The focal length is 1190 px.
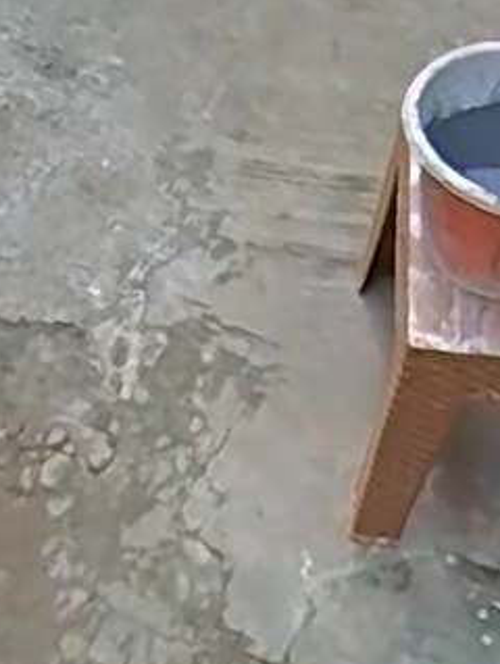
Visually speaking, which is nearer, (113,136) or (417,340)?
(417,340)

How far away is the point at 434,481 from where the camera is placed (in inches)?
69.56

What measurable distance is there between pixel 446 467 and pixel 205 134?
76.7cm

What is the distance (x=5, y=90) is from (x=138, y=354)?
637 millimetres

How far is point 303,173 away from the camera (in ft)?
6.917

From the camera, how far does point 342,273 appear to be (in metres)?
1.984

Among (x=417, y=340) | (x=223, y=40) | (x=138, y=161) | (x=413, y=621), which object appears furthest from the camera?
(x=223, y=40)

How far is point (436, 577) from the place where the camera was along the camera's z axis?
5.493 feet

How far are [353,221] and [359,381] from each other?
1.021 ft

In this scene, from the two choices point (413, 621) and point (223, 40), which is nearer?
point (413, 621)

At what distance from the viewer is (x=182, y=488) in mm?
1770

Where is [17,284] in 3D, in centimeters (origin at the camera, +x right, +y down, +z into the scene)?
(-38.2, -7.9, 195.0)

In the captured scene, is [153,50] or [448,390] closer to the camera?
[448,390]

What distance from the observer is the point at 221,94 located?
2.230 metres

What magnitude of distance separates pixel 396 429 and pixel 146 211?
0.733 meters

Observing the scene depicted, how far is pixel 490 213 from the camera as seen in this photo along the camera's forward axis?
1265mm

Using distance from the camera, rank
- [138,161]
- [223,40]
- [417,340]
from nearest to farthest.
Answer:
[417,340] → [138,161] → [223,40]

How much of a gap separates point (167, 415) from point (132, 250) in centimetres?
31.6

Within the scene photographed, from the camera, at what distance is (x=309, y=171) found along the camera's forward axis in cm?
210.7

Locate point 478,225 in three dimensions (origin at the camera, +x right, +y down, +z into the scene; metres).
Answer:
(0.247, -0.116, 1.302)

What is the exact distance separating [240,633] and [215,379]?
393mm

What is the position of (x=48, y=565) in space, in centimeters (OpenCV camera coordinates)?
(-28.0, 32.0, 169.0)

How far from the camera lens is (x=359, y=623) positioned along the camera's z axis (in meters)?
1.652
